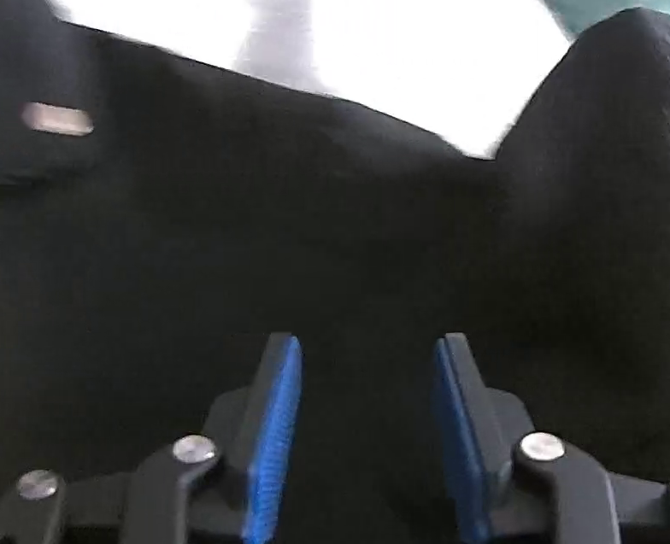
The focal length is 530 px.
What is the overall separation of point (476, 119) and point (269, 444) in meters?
0.32

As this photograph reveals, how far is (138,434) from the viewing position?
6.22 inches

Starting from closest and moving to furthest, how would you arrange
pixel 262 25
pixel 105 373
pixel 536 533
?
pixel 536 533
pixel 105 373
pixel 262 25

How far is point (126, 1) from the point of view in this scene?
25.4 cm

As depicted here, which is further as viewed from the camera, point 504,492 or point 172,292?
point 172,292

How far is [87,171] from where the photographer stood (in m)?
0.18

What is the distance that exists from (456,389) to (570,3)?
1.822ft

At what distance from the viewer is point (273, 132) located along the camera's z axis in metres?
0.21

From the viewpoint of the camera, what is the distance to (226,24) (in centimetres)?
28.4

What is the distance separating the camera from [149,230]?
187 millimetres

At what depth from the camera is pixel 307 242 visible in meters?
0.20

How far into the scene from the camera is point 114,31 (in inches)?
9.47

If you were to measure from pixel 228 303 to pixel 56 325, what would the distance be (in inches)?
2.44

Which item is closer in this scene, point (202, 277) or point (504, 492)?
point (504, 492)

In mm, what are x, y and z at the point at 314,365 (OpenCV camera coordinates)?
(-7, 33, 183)

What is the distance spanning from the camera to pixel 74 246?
0.17 meters

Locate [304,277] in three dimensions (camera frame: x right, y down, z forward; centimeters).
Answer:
(-1.1, 0.2, 19.7)

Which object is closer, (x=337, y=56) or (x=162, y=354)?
(x=162, y=354)

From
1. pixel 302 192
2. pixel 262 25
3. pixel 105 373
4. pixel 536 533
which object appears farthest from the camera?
pixel 262 25

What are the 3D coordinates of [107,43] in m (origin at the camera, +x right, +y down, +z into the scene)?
(-0.104, -0.099, 0.204)

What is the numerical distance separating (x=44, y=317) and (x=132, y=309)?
0.104ft

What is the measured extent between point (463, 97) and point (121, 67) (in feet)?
0.81

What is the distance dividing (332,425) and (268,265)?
0.208 ft
